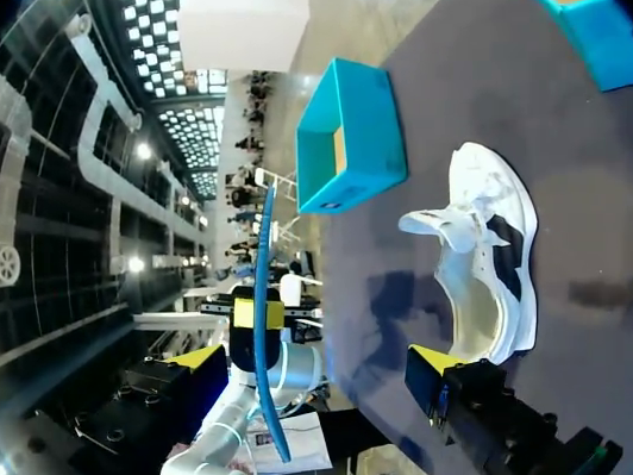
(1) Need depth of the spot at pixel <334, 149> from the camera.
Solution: The camera is separated from the spot at pixel <334, 149> by 83.4 centimetres.
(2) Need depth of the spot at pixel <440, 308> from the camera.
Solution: The camera is separated from the spot at pixel <440, 308> by 38.7 centimetres.
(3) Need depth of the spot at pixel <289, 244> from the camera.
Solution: The camera is separated from the spot at pixel <289, 244> by 449.8 centimetres.
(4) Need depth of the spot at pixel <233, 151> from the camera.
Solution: The camera is separated from the spot at pixel <233, 151> by 664.6 centimetres.
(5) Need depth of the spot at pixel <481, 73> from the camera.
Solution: The camera is separated from the spot at pixel <481, 73> by 26.3 centimetres.
